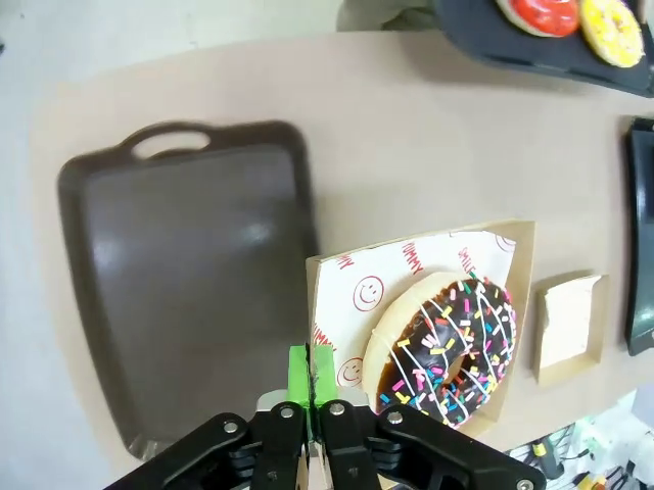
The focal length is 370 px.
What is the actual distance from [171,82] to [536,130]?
457 mm

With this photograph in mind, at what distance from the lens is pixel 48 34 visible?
3.050 ft

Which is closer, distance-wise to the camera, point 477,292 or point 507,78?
point 477,292

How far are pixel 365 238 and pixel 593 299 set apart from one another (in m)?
0.375

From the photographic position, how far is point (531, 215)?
42.7cm

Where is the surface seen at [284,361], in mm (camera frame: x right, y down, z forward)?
(-41, 126, 414)

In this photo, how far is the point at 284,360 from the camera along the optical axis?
41.4cm

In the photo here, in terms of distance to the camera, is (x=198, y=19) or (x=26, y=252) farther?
(x=198, y=19)

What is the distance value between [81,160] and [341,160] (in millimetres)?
294

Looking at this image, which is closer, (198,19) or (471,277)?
(471,277)

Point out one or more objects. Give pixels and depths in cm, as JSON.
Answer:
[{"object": "cardboard box", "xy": [511, 250], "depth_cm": 19.2}]

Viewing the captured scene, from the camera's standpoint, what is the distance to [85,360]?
39.7cm

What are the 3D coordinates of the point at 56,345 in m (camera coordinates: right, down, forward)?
(-0.347, 0.122, 0.390)

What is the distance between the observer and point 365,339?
0.166 meters

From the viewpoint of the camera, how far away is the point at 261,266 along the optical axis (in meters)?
0.397

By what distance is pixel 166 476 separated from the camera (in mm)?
72

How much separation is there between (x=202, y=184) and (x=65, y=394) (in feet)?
1.153

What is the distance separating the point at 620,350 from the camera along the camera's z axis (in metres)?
0.480
